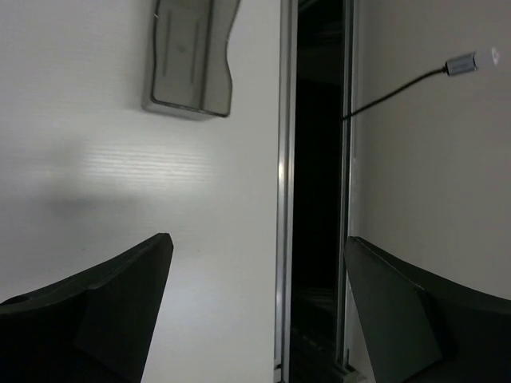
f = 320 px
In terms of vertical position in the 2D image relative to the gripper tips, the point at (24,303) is further down.
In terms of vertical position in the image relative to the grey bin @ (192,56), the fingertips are further down.
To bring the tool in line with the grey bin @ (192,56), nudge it left.
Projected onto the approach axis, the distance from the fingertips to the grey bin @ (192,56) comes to 10.2 inches.
